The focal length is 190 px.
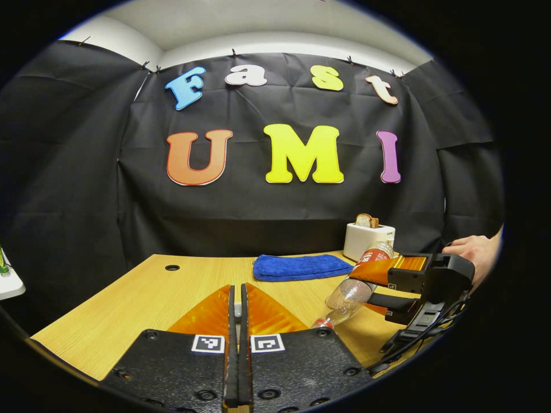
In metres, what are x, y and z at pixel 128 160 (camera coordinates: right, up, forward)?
(-0.659, 0.251, 0.620)

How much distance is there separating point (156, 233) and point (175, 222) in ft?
0.392

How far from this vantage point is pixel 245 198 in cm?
68.9

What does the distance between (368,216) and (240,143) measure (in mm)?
600

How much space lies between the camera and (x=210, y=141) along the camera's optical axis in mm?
701

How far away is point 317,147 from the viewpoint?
72.8 centimetres

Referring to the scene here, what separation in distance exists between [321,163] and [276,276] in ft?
1.711

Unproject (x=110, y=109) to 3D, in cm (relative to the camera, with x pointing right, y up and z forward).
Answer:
(-75.4, 55.8, 48.6)

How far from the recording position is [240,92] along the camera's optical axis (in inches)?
28.41

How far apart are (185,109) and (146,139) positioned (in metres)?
0.252

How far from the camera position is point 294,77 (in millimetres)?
745

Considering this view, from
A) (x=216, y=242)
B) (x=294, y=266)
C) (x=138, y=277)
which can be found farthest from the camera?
(x=216, y=242)

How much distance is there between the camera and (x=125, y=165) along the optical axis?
613mm

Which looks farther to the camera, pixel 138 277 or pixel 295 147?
pixel 295 147

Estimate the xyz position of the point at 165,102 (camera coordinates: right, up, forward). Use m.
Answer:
(-0.539, 0.636, 0.690)

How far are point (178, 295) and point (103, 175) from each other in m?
0.660

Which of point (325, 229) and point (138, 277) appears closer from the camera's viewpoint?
point (138, 277)

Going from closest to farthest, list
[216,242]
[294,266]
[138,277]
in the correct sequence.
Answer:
[138,277] → [294,266] → [216,242]

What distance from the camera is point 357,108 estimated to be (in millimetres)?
769

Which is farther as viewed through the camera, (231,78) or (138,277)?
(231,78)

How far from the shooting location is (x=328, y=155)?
732 mm

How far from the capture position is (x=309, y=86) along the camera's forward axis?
2.443 ft

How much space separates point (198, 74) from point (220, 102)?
0.335 metres
